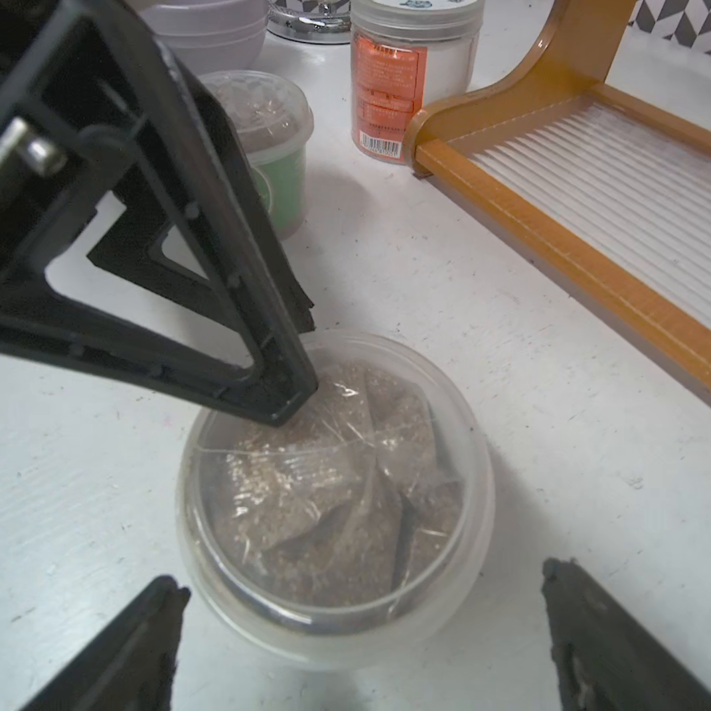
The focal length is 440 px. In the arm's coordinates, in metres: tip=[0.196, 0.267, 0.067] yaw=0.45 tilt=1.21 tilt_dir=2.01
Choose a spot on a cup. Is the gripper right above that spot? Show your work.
Cup: at (329, 501)
Where the gripper would land: (349, 594)
Error right in the image ~ -0.004 m
Error up in the image ~ 0.017 m
Image right, in the arm's axes = (cos(yaw), sin(yaw)) = (cos(0.45), sin(0.45)) = (0.900, 0.435)
Image up, in the arm's axes = (-sin(yaw), cos(yaw)) = (-0.435, 0.900)
Move = error right * image right + error up * image up = -0.004 * (0.900, 0.435) + 0.017 * (-0.435, 0.900) = (-0.011, 0.014) m
New position = tip + move = (0.196, 0.267) + (-0.011, 0.014) = (0.185, 0.281) m
Length of the move = sqrt((-0.011)**2 + 0.014**2) = 0.018 m
Lined up (within 0.02 m)? 0.018 < 0.02, so yes
